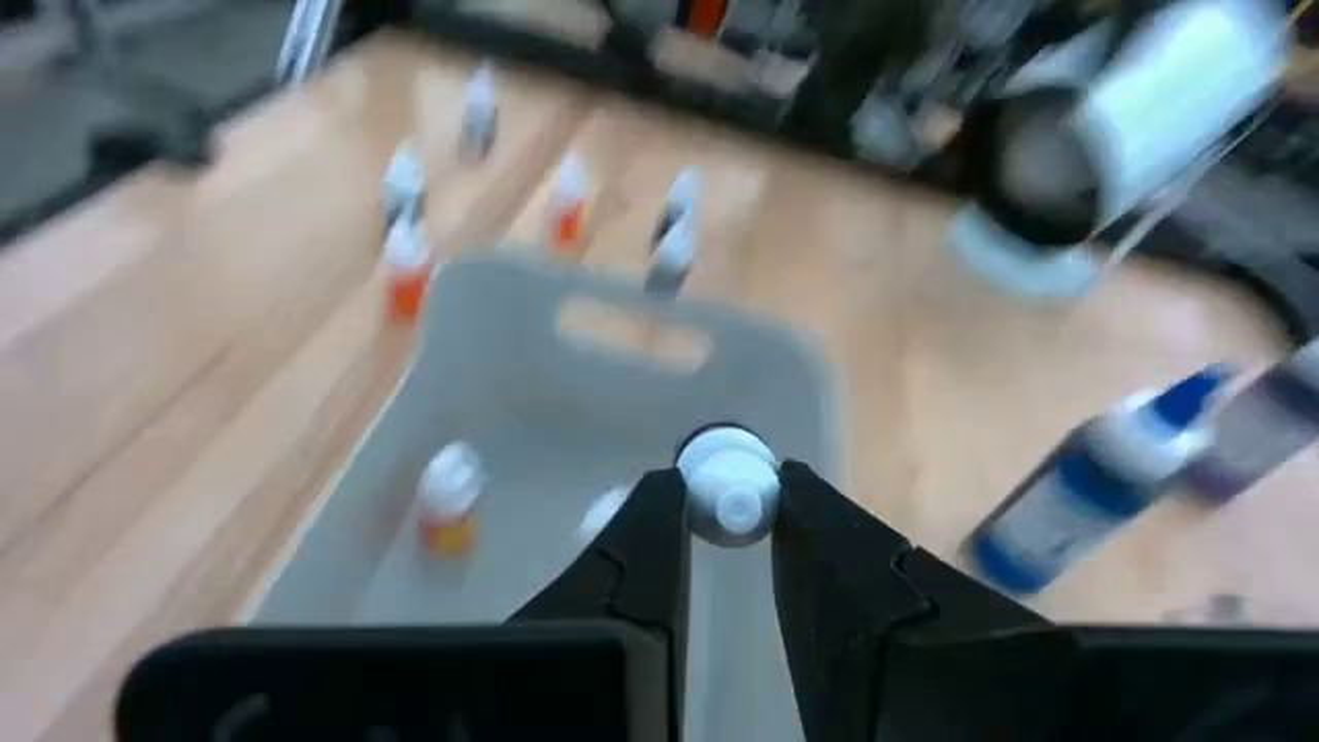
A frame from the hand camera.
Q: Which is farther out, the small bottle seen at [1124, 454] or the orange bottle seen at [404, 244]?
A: the orange bottle
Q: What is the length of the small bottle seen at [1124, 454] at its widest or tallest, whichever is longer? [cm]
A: 11.1 centimetres
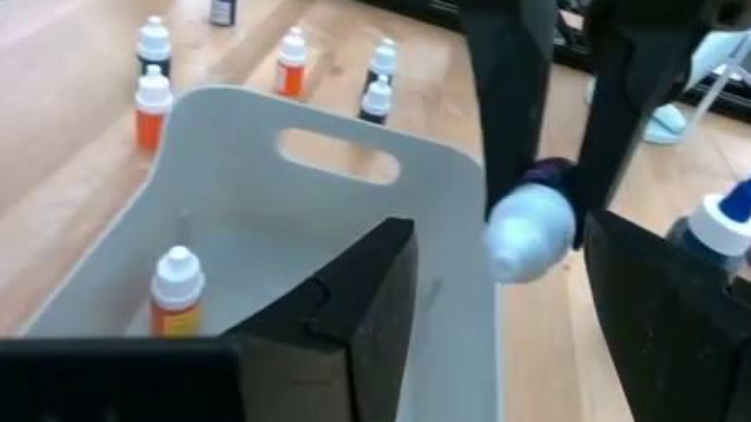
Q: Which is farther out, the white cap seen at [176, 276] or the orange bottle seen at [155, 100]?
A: the orange bottle
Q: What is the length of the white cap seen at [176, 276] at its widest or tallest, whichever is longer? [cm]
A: 2.5 centimetres
